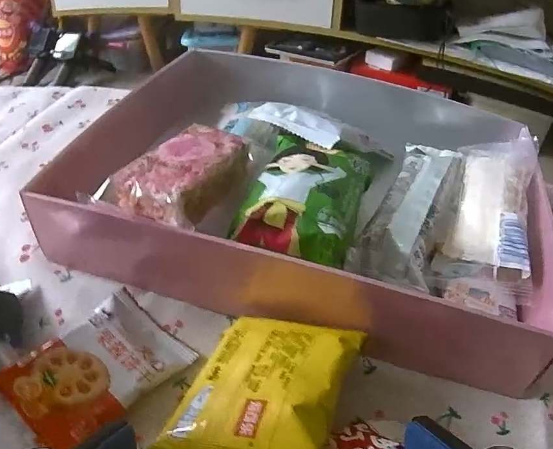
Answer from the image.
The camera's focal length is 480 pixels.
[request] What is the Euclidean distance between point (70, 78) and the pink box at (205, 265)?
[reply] 1.154 metres
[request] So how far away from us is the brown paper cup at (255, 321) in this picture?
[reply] not found
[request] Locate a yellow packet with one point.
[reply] (263, 380)
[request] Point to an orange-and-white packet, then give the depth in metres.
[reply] (75, 380), 0.165 metres
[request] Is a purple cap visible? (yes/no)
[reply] no
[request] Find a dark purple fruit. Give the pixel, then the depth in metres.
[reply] no dark purple fruit in view
